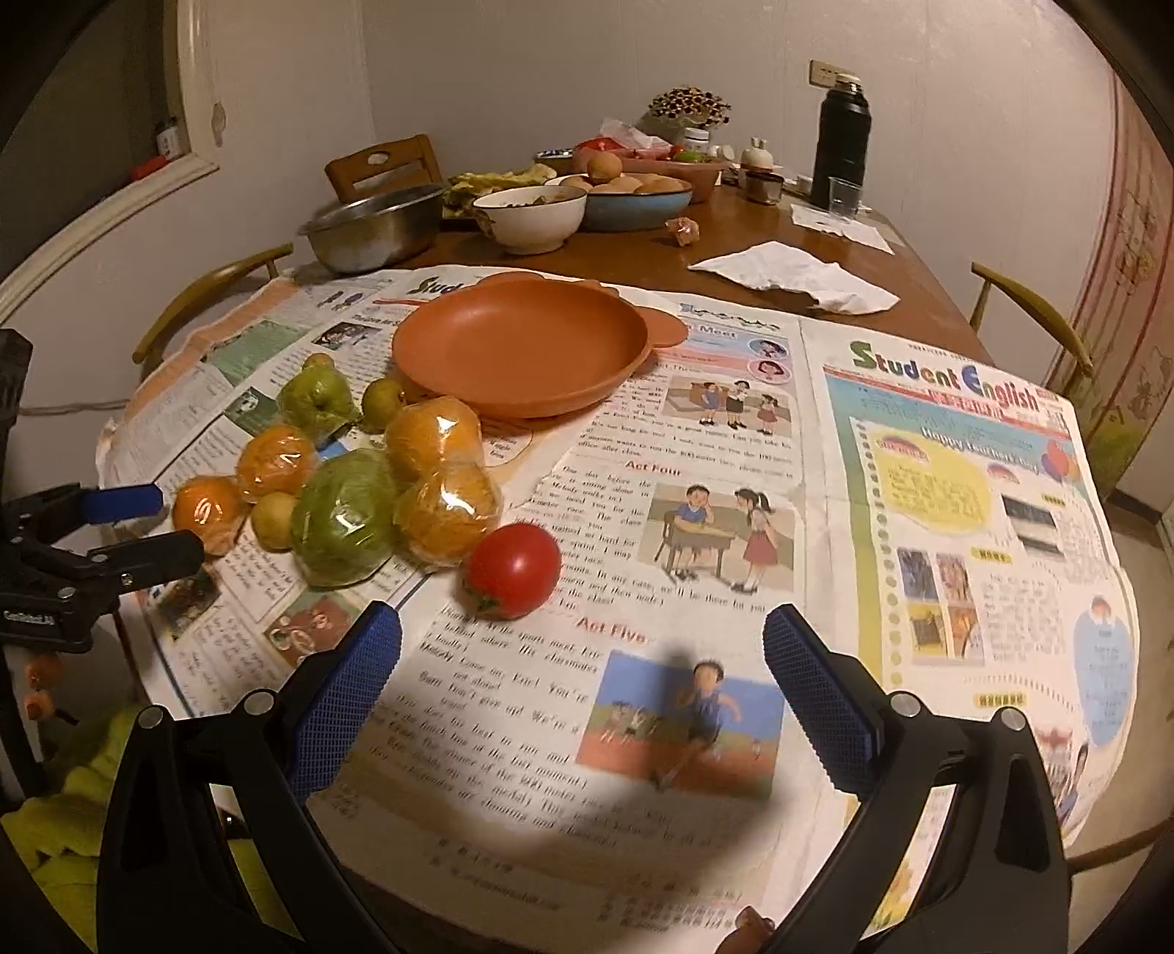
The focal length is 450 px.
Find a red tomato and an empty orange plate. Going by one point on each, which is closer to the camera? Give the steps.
Red tomato: pixel (514, 569), depth ~ 13.8 cm
Empty orange plate: pixel (522, 353), depth ~ 26.2 cm
Comparison: 13.8 < 26.2
Closer to the camera: red tomato
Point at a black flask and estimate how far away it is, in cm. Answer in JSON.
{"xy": [841, 144], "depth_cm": 53.8}
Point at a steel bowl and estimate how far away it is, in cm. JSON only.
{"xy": [375, 228], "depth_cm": 37.1}
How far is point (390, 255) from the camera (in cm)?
41.1
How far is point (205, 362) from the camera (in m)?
0.32
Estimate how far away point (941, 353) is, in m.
0.25
